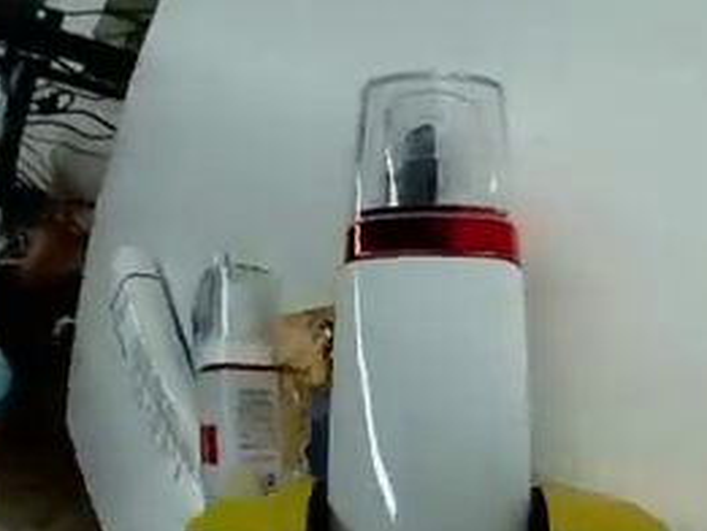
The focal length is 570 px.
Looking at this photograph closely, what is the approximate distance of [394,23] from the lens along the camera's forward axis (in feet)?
0.657

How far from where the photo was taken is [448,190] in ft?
0.332

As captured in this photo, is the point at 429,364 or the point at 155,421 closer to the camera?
the point at 429,364

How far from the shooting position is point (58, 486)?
66.4 cm

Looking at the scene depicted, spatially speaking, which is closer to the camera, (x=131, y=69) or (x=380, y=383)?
(x=380, y=383)

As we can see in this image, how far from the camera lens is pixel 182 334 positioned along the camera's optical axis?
1.014 ft

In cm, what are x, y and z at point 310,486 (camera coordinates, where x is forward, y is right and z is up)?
(10.6, -0.9, -4.3)

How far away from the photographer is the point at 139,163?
42.8 cm

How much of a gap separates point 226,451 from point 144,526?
0.204 meters

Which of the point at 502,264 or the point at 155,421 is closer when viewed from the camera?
the point at 502,264

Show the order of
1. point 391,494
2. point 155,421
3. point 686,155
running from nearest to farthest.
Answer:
point 391,494 < point 686,155 < point 155,421

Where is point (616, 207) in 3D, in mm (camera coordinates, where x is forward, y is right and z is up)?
(124, 61, 13)

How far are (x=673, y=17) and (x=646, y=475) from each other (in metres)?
0.110

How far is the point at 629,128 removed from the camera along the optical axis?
0.123 meters

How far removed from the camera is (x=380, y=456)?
9.1 cm

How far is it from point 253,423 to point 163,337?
109mm

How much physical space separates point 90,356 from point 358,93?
1.297ft

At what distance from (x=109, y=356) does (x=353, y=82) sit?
1.065 ft

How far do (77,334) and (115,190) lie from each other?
0.543ft

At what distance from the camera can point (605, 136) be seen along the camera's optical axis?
5.03 inches

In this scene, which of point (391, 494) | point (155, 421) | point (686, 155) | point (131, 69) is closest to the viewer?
point (391, 494)

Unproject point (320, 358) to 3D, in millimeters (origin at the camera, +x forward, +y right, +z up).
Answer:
(198, -12, -33)

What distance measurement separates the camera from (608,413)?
118mm
